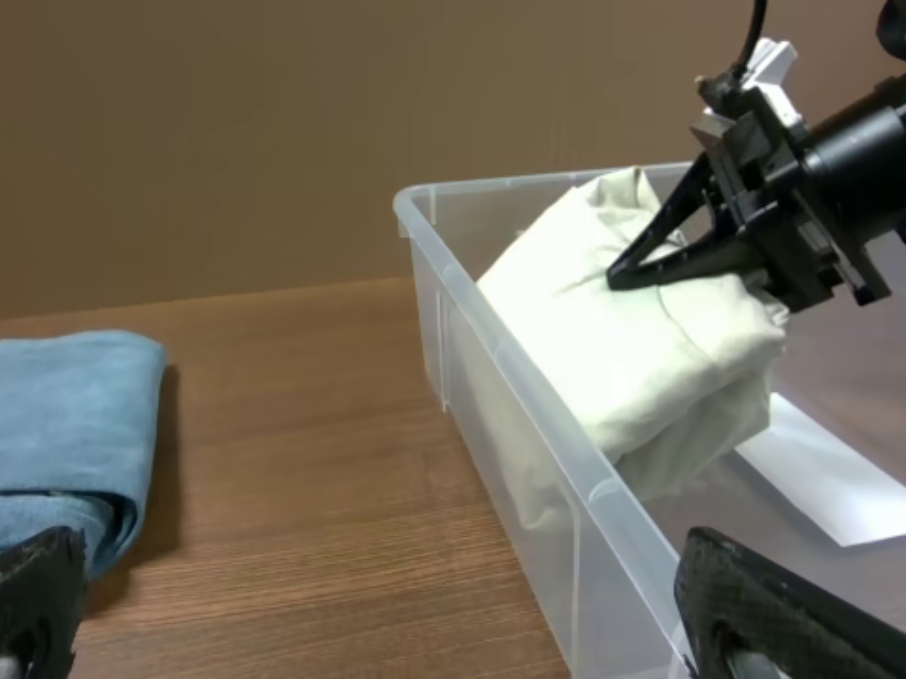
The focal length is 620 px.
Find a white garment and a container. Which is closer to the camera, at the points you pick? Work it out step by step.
White garment: pixel (655, 355), depth ≈ 26.5 cm
Container: pixel (882, 370), depth ≈ 43.9 cm
Compare the depths: 26.5 < 43.9
Answer: white garment
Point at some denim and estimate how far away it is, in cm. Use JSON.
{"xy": [4, 451], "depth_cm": 33.3}
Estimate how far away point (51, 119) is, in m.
0.510
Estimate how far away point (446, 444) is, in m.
0.392
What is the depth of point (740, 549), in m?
0.082
